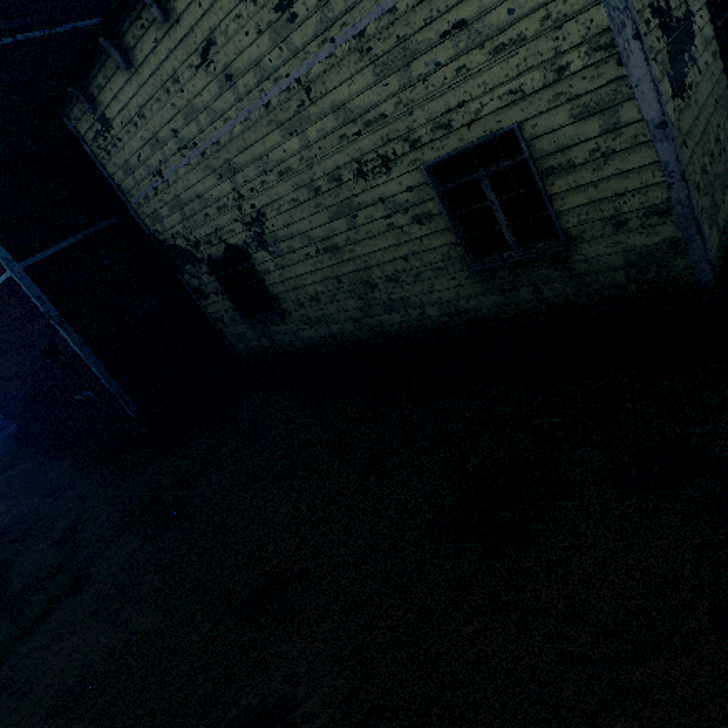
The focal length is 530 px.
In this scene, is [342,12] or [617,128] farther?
[342,12]

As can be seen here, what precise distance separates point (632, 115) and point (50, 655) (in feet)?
33.5

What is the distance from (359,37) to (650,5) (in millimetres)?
3058

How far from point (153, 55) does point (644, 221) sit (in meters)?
7.43

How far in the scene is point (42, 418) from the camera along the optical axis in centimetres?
1970

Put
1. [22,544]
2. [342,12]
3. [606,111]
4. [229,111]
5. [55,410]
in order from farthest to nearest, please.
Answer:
[55,410]
[22,544]
[229,111]
[342,12]
[606,111]

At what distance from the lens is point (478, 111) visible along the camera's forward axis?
17.9 feet

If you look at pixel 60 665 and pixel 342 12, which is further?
pixel 60 665

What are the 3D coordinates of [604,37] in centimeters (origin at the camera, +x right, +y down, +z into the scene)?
(217, -294, 431)

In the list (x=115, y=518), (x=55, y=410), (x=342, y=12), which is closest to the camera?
(x=342, y=12)

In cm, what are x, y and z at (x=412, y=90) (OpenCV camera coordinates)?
(58, -316, 579)

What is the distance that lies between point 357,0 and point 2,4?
33.1 feet

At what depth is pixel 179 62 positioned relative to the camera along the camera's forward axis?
305 inches

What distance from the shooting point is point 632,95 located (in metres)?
4.45

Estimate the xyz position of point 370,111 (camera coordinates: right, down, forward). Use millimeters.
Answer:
(117, -3139, 6312)

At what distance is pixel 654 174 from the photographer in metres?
4.78

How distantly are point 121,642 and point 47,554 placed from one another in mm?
5091

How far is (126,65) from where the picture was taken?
8364 mm

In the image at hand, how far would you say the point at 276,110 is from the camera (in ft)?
23.7

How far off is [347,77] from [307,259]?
328 cm

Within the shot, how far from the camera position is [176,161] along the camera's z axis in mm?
9341

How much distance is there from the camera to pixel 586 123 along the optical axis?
4.87 meters

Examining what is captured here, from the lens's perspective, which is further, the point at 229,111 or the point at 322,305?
the point at 322,305
